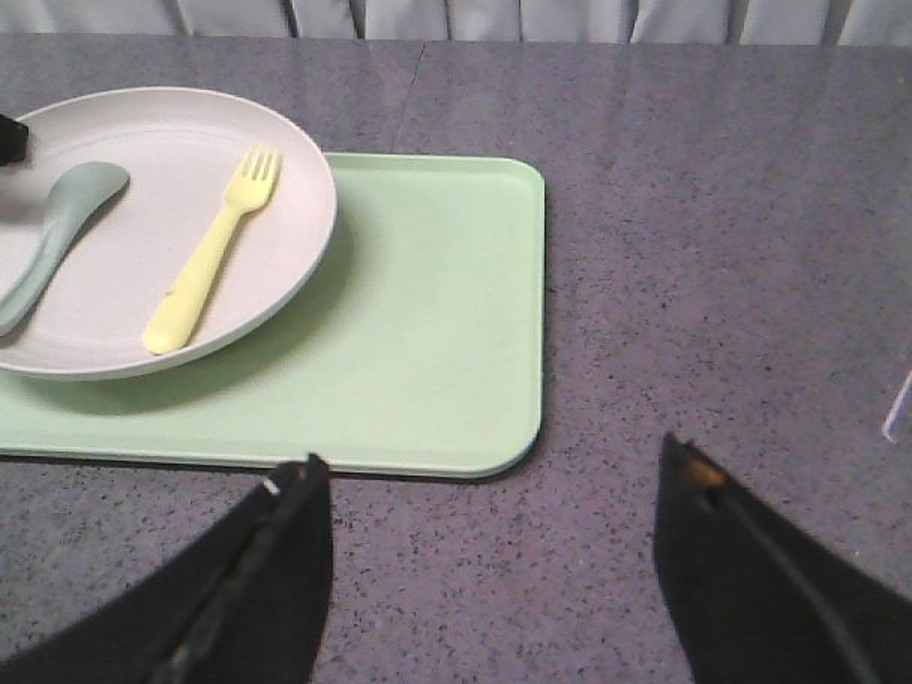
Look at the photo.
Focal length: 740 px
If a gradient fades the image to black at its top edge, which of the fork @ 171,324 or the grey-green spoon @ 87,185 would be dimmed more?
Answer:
the grey-green spoon
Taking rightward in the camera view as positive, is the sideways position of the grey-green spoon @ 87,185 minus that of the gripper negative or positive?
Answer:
negative
